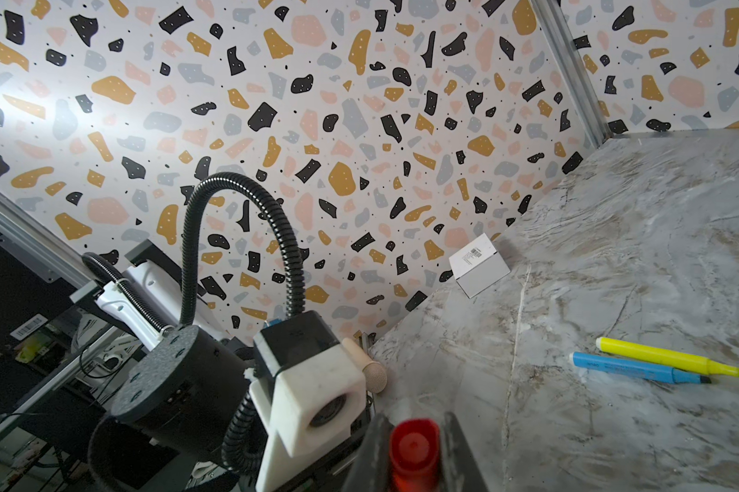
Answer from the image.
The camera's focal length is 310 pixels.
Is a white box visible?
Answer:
Yes.
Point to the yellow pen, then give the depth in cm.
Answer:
[668, 357], 30.3 cm
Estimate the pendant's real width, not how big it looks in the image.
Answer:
Not in this picture.
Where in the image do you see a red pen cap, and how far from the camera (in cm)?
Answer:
[414, 452], 7.6 cm
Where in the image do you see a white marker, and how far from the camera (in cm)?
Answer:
Can't see any white marker.
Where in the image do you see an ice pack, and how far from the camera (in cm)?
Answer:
Not in the image.
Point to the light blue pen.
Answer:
[634, 366]
